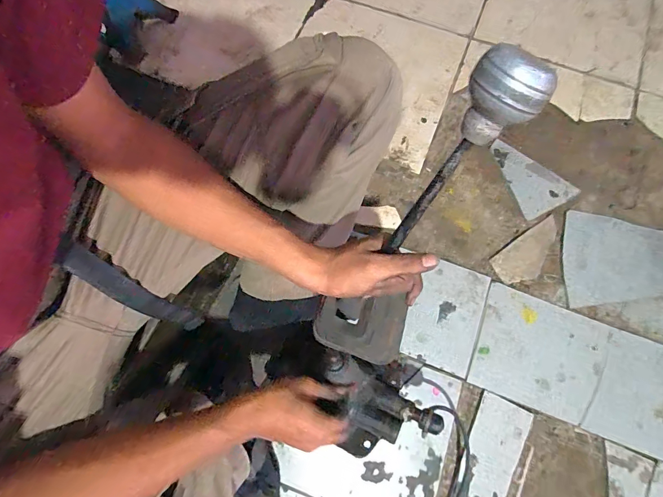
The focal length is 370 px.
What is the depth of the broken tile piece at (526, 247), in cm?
73.5
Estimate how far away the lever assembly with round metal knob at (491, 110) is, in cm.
32.3
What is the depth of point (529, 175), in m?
0.781
